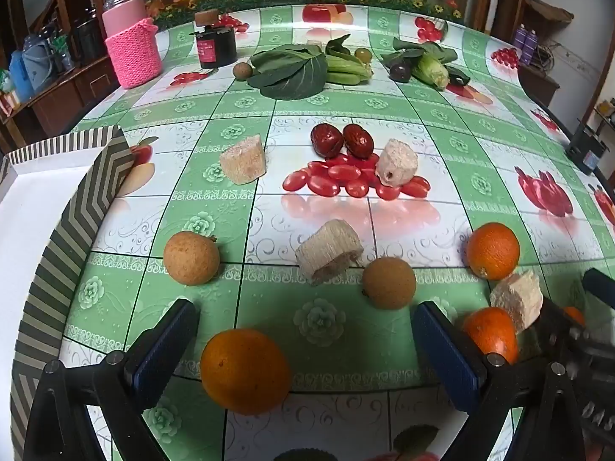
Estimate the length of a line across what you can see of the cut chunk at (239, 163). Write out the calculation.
Actual span ≈ 2.8 cm
Opposite edges: (223, 172), (264, 152)
Span in pixels = √((264 − 223)² + (172 − 152)²) = 46 px
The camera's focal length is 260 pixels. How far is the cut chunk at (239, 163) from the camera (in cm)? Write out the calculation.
Depth = focal length × actual span ÷ span in pixels = 260 × 2.8 ÷ 46 = 15.8 cm
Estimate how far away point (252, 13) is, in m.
0.343
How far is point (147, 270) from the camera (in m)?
0.124
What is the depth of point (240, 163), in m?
0.149
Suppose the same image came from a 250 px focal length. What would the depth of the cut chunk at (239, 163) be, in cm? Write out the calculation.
Depth = focal length × actual span ÷ span in pixels = 250 × 2.8 ÷ 46 = 15.2 cm
